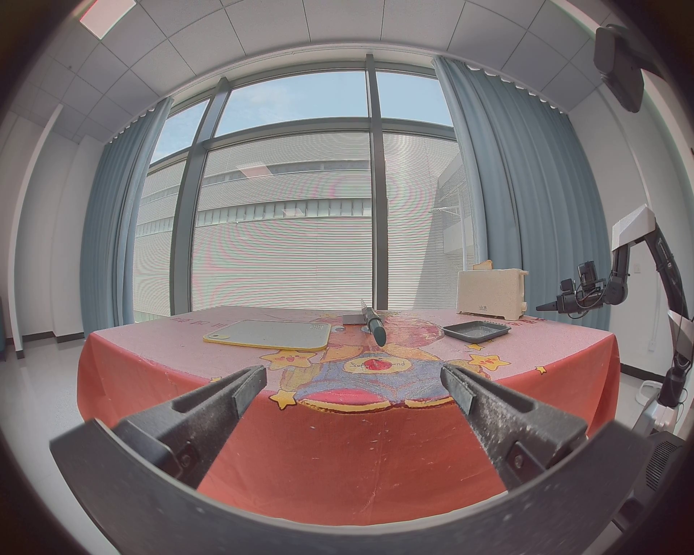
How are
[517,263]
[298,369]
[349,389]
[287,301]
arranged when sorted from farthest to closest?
[287,301] > [517,263] > [298,369] > [349,389]

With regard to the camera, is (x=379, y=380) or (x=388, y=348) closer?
(x=379, y=380)

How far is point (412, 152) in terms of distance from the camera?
1079mm

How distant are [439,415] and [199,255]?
5.180ft

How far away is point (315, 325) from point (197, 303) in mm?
1220

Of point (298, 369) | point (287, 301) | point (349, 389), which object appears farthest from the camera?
point (287, 301)

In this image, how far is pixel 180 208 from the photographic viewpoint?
1.044m

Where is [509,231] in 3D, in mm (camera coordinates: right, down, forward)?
(830, -229, 756)

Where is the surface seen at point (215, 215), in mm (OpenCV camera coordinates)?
(-954, -446, 1159)

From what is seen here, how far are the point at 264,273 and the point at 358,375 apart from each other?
3.414ft

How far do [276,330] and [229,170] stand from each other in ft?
4.627

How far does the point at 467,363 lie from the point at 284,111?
1.863 m

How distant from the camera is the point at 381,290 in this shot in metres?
0.982

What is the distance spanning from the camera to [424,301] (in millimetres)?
1048

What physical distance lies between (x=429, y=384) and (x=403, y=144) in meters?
1.387

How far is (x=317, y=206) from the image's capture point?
3.609 feet

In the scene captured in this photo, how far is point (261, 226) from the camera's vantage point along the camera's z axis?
1.119 m

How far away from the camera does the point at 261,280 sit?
1.105 m

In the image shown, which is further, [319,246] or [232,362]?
[319,246]

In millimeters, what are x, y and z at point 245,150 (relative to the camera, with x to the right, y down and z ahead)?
(-787, -983, 1175)

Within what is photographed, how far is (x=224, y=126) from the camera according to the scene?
1200mm

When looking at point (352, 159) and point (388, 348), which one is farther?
point (352, 159)

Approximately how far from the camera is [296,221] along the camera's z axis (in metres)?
1.103
